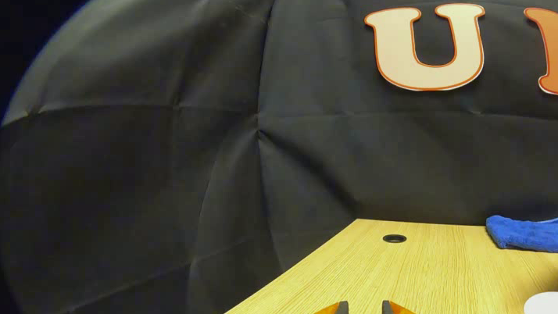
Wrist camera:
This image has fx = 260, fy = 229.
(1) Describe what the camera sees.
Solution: A pale wood-grain table with a dark round hole in its top stands in front of a creased black backdrop. A blue cloth lies near the back of the table, and part of a round white object shows at the right edge. Large cream and orange letter shapes are fixed to the backdrop, and the orange-and-black gripper tips poke in at the bottom.
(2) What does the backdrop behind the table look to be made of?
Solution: It looks like creased black fabric or a similar sheet material.
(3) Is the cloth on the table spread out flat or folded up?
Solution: Folded up
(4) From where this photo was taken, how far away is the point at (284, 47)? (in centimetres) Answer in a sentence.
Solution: The point at (284, 47) lies at roughly 71.3 cm from the camera.
